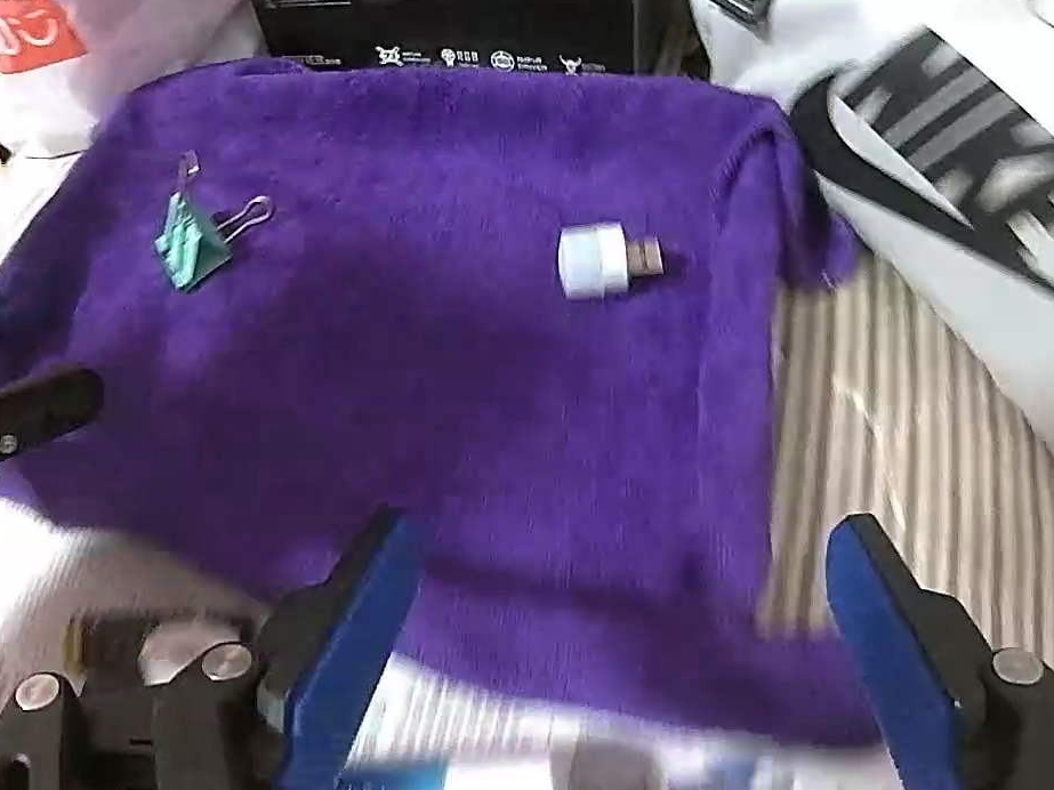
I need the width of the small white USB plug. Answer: Approx. 2.5 centimetres.
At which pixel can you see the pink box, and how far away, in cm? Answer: No pink box in this image.
